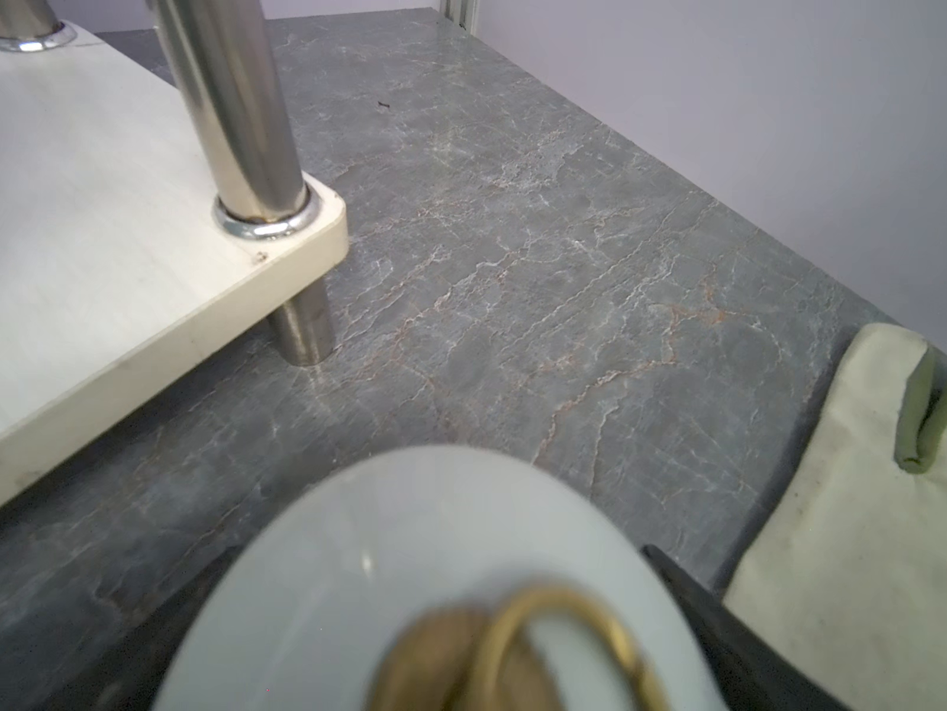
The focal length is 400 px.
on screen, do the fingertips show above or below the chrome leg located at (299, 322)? below
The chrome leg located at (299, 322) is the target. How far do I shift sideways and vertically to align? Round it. left 5cm; up 3cm
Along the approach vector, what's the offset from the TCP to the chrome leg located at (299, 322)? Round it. 7cm
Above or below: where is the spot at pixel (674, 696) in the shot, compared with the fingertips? below
